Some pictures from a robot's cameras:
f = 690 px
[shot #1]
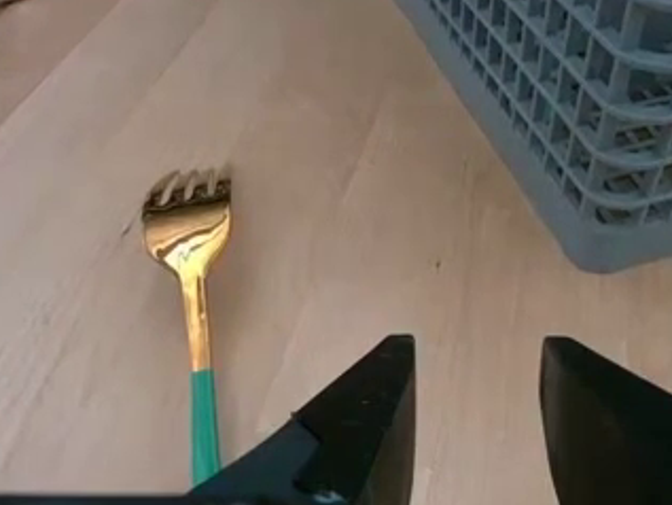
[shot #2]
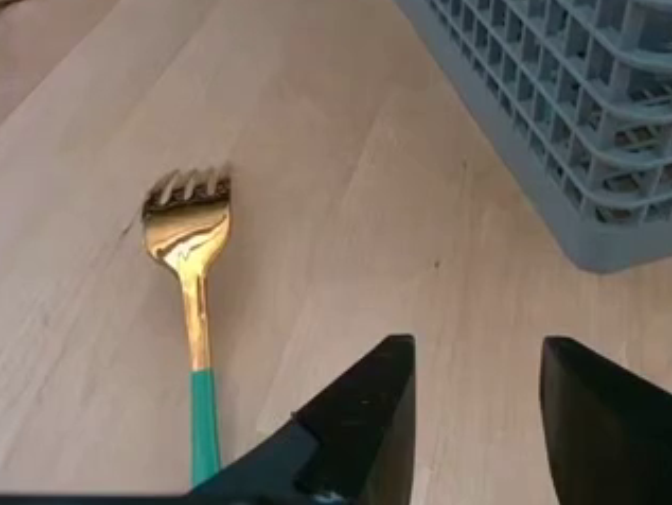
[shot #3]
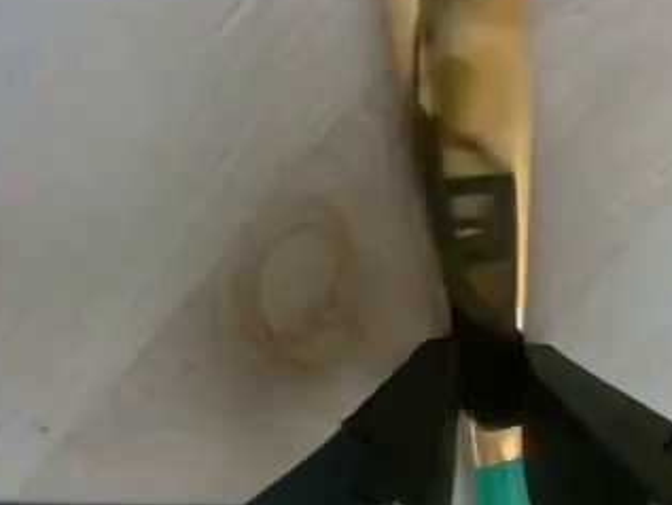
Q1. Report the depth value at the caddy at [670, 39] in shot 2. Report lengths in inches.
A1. I'd say 6.0 in.

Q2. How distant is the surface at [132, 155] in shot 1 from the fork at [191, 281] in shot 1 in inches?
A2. Straight line: 3.3 in.

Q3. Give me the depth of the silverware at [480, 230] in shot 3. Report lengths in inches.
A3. It's roughly 3.6 in from the lens.

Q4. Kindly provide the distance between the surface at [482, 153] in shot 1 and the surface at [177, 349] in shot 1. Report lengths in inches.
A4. Roughly 5.0 in in a straight line.

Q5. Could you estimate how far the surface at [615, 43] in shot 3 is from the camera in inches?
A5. 3.5 in, roughly.

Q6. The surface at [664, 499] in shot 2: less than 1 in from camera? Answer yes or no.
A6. No

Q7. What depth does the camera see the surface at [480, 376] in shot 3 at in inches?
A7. It's about 3.8 in away.

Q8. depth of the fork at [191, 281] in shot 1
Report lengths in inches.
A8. 7.8 in or so.

